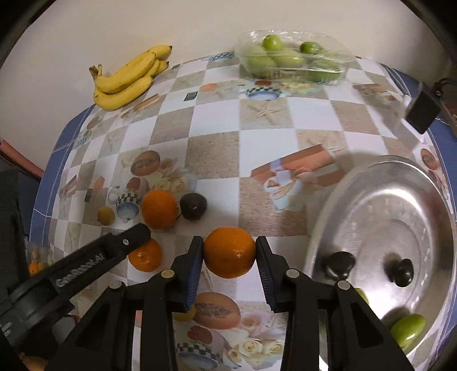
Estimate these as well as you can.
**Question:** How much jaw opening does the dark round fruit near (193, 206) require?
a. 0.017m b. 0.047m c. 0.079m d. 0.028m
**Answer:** d

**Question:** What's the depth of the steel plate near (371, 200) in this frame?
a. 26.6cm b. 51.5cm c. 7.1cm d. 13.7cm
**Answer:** d

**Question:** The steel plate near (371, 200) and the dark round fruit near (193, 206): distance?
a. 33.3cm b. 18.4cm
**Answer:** b

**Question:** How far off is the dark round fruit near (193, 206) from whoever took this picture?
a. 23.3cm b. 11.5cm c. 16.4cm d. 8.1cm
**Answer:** c

